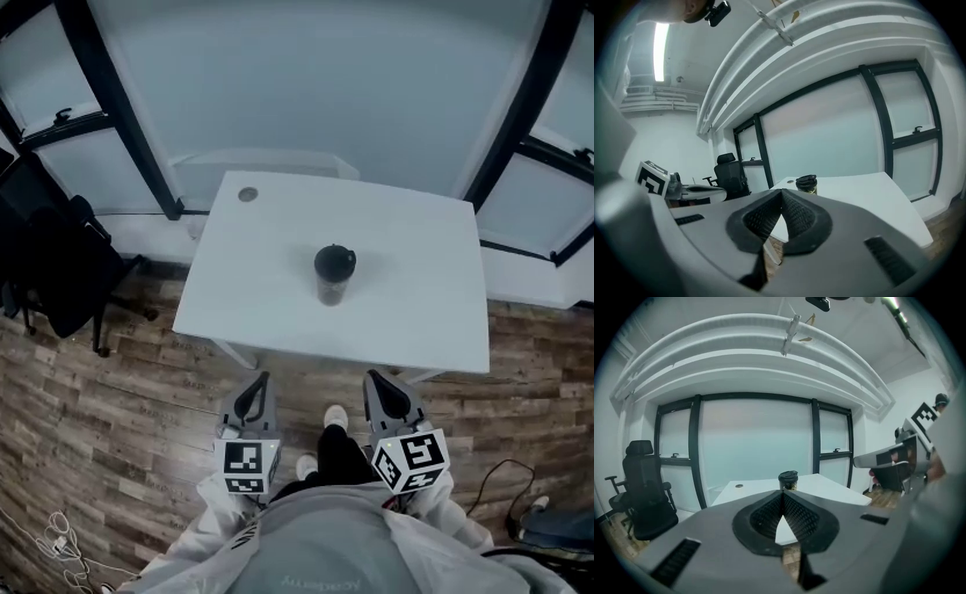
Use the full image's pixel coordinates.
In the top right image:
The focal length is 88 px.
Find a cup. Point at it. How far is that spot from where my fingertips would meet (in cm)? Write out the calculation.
Where the fingertips would meet: at (775, 187), depth ≈ 10.7 cm
Cup: at (806, 184), depth ≈ 31.9 cm
Forward = object depth − fingertip depth = 31.9 − 10.7 = 21.2 cm
Right of the fingertips ≈ 10.5 cm
Down from the fingertips ≈ 9.4 cm
Total distance = √(forward² + right² + down²) = √(21.2² + 10.5² + 9.4²) = 25.5 cm
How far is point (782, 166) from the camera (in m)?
1.370
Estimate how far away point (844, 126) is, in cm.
82.4
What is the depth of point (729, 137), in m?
1.928
